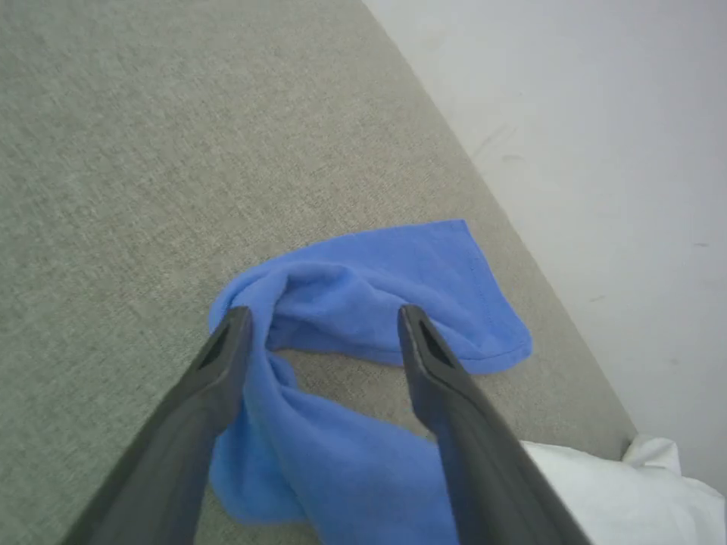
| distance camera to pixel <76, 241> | 13.6 cm |
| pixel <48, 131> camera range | 14.3 cm |
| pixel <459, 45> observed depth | 47.0 cm |
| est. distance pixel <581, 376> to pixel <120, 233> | 38.8 cm |
